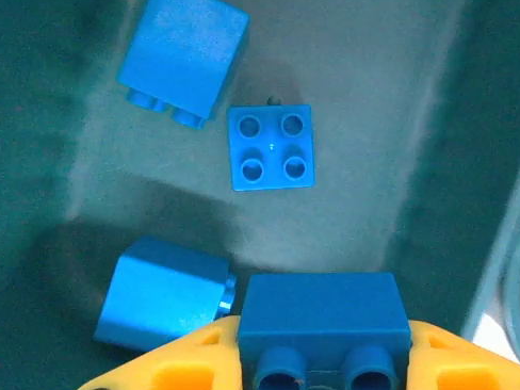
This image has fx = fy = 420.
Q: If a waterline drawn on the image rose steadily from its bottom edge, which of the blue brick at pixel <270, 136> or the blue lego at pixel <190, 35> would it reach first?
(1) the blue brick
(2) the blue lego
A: 1
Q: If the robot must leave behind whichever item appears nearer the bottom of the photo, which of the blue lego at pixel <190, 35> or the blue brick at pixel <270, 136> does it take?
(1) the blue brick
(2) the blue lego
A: 2
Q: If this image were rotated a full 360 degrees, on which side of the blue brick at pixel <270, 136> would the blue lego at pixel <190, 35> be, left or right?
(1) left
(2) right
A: 1
